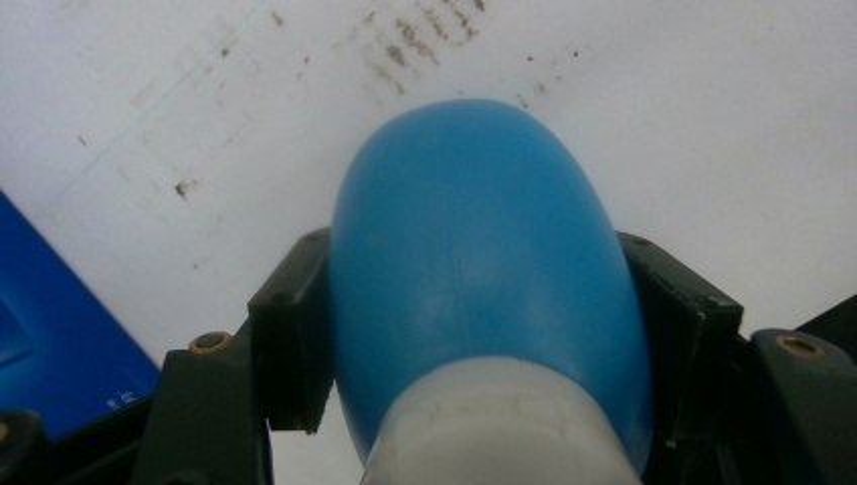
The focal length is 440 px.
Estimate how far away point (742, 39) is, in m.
0.203
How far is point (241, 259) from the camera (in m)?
0.242
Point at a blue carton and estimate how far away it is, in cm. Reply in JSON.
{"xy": [79, 370], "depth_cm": 22.2}
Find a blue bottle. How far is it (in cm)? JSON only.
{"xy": [486, 312], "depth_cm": 6.9}
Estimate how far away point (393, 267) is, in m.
0.075
